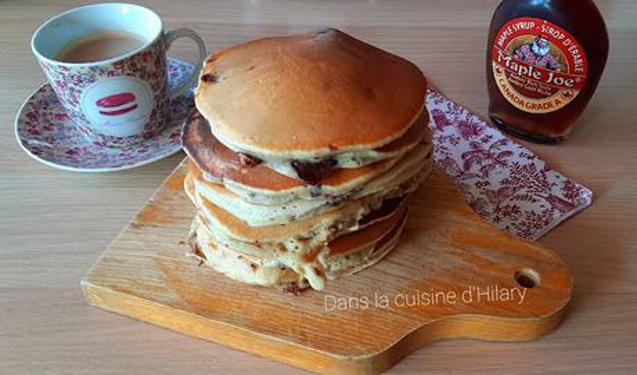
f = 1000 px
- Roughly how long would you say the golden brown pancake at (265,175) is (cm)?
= 13.4
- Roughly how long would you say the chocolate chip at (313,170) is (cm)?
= 2.2
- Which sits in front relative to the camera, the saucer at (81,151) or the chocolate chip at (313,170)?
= chocolate chip
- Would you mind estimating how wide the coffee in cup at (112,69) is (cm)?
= 9.1
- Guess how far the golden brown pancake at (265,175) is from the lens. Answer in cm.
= 53.8
